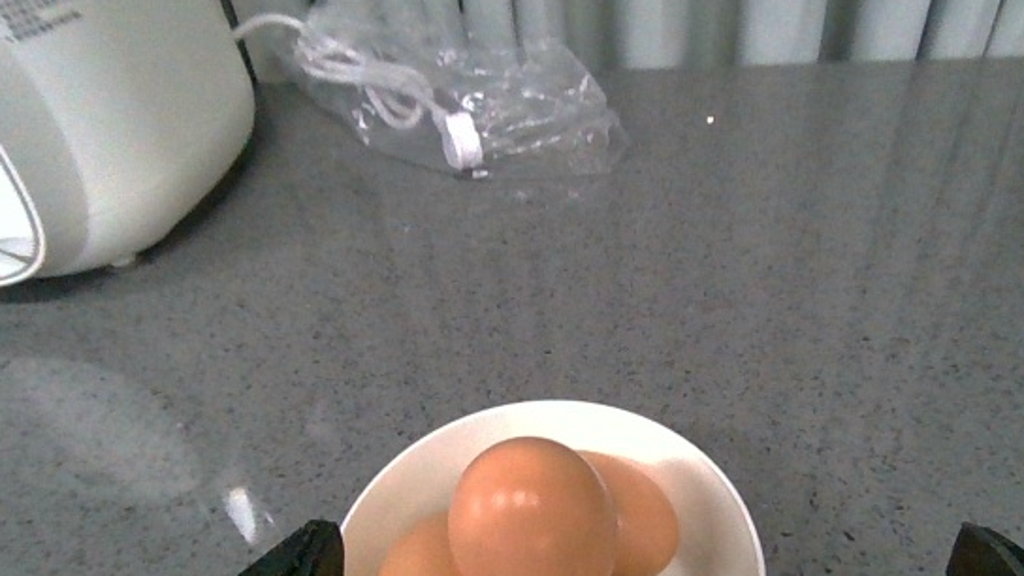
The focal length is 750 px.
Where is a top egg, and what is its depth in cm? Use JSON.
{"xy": [533, 528], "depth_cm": 17.2}
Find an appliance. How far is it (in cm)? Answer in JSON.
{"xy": [110, 96], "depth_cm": 33.0}
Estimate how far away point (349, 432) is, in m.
0.299
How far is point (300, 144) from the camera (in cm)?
48.2
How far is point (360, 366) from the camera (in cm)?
32.6
